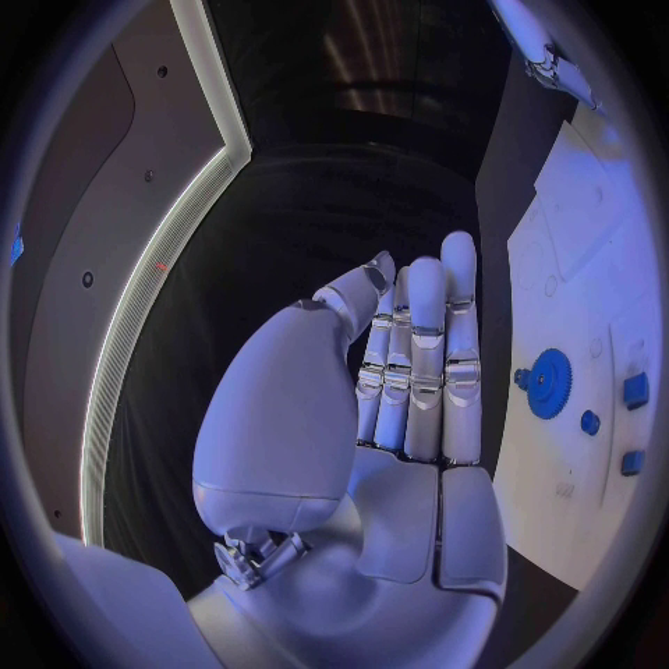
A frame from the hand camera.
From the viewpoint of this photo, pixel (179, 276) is 881 mm away.
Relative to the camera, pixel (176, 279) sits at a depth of 882 mm.
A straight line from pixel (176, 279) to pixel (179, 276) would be 27 mm long.
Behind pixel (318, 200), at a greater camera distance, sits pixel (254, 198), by 136 mm.
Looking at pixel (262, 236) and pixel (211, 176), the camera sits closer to pixel (262, 236).
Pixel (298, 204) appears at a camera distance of 796 mm.
